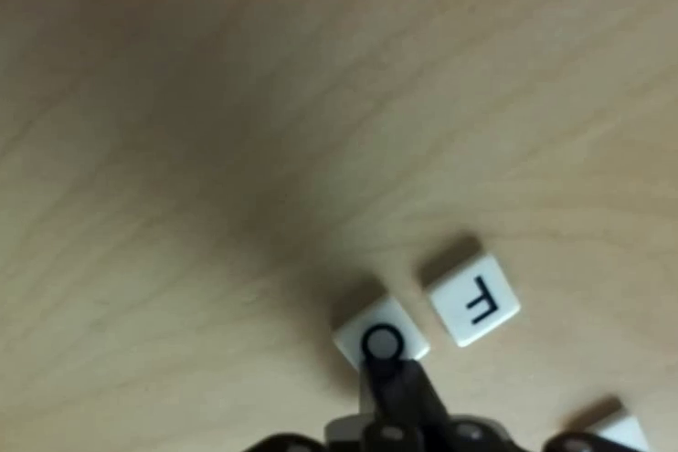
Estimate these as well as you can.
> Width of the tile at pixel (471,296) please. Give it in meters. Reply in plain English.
Edge to edge, the tile at pixel (471,296) spans 0.019m.
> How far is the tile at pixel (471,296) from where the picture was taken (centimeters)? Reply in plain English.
From the lens, the tile at pixel (471,296) is about 16.6cm away.
